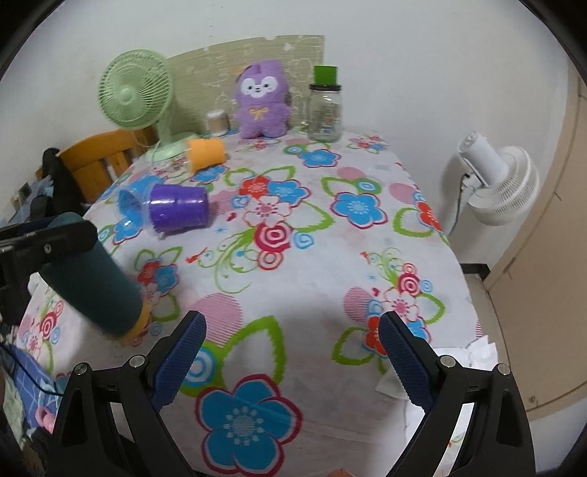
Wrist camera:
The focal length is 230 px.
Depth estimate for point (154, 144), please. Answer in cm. 60.4 centimetres.
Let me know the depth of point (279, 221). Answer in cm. 29.0 centimetres.
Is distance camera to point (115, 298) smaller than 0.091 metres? No.
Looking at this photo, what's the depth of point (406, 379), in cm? 7.5 centimetres.
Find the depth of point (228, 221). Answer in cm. 29.8 centimetres.
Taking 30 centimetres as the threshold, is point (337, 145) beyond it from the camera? Yes.
